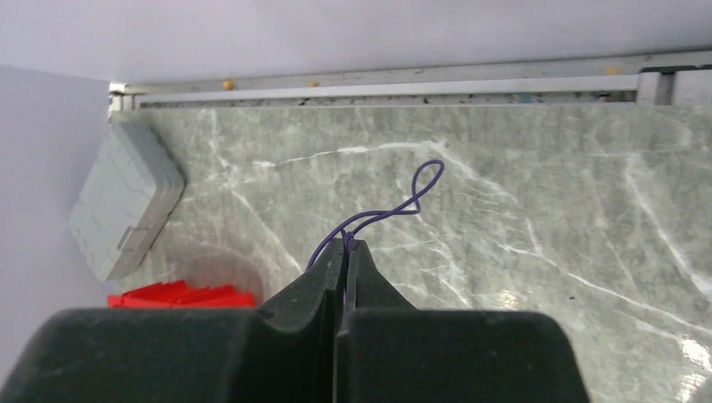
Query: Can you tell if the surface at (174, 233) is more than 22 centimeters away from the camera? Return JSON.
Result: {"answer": true}
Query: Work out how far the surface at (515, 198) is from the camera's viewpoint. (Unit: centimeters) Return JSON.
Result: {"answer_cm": 27.1}
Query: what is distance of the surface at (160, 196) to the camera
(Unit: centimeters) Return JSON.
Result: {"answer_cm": 42.7}
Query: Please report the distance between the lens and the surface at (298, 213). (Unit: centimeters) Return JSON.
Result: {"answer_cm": 37.1}
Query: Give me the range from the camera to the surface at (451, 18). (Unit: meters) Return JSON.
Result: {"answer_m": 0.212}
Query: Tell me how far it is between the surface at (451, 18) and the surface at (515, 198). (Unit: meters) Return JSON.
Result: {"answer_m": 0.136}
